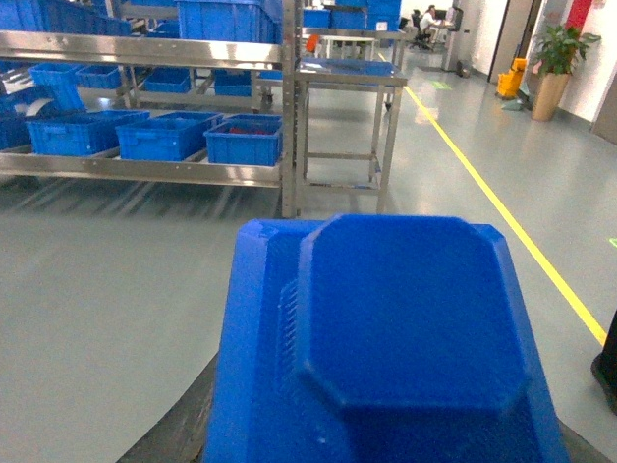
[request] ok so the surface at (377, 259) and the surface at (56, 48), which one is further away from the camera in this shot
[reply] The surface at (56, 48)
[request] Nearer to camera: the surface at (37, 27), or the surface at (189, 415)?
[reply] The surface at (189, 415)
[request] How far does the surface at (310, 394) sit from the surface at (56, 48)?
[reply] 2.14 metres
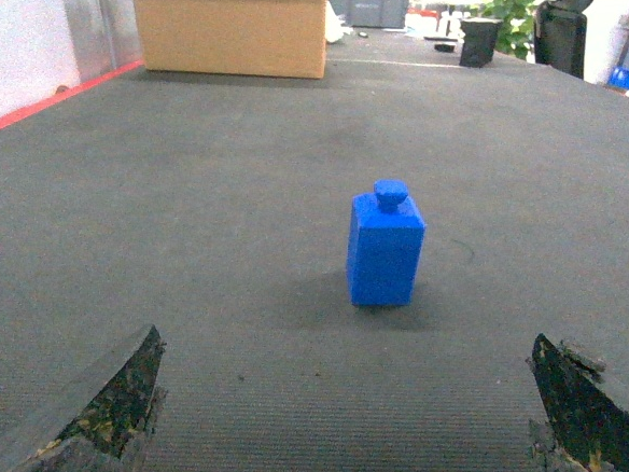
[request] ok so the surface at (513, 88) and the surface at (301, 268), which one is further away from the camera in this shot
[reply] The surface at (513, 88)
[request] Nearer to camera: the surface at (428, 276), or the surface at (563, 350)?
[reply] The surface at (563, 350)
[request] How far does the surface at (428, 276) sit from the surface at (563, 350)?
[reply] 0.28 metres
